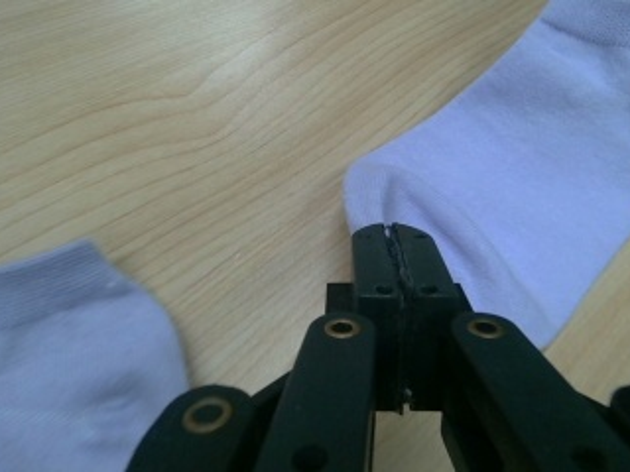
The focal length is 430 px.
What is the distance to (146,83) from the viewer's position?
178 millimetres

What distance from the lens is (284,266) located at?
13.7 cm

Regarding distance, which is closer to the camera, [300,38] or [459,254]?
[459,254]

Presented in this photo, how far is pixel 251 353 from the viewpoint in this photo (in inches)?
4.87

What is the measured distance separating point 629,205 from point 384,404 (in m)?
0.135

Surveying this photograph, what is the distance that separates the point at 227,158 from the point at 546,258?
11.6cm

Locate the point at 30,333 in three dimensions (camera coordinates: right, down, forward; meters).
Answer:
(-0.076, 0.026, 0.119)

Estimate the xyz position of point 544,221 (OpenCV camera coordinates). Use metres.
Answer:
(0.081, -0.005, 0.145)

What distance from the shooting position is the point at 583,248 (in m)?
0.136

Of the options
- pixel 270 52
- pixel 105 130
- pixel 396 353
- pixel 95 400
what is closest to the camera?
pixel 396 353

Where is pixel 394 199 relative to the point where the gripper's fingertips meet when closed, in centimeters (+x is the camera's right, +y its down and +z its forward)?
(0.8, -1.9, 2.1)

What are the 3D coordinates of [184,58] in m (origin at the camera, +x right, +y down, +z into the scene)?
(-0.056, -0.076, 0.187)

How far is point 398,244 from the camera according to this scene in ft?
0.312

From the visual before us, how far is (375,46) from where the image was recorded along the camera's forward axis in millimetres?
195

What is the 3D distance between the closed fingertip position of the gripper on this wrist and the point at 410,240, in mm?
20

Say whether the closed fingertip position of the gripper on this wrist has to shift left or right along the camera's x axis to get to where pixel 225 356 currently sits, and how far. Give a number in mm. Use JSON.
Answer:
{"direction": "left", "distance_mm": 43}

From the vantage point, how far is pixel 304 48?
0.193 m

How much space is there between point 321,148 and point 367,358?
0.111m

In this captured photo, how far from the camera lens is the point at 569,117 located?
0.541 feet

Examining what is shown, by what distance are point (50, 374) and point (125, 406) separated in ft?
0.069

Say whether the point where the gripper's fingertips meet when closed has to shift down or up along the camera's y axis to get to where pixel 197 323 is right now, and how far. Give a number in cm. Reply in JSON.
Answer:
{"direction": "down", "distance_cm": 1.8}

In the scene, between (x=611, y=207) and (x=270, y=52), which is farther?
(x=270, y=52)

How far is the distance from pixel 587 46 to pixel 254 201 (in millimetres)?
145

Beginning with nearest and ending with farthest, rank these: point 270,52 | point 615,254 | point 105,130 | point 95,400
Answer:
point 95,400, point 615,254, point 105,130, point 270,52

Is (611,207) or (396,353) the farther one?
(611,207)

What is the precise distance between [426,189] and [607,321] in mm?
71

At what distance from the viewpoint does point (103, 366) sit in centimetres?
11.7
